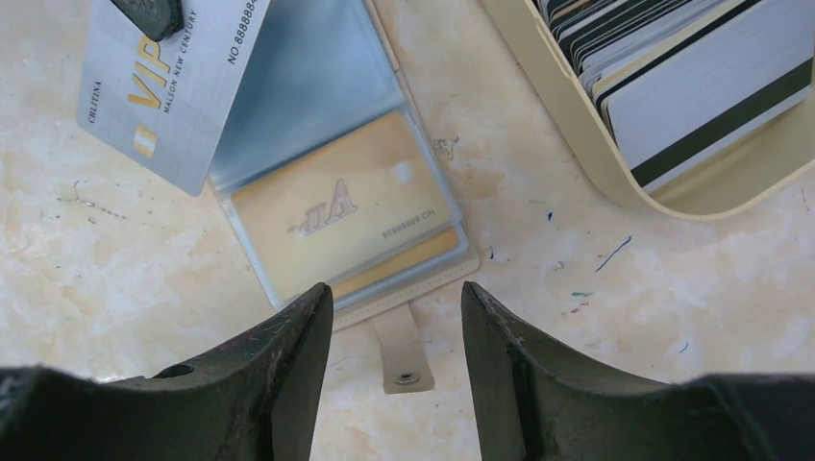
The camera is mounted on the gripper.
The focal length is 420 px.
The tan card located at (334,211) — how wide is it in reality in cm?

5.6cm

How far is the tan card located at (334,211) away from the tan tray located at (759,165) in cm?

18.2cm

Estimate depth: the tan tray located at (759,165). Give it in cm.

17.4cm

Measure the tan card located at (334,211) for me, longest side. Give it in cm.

8.5cm

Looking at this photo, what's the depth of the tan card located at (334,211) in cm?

18.3cm

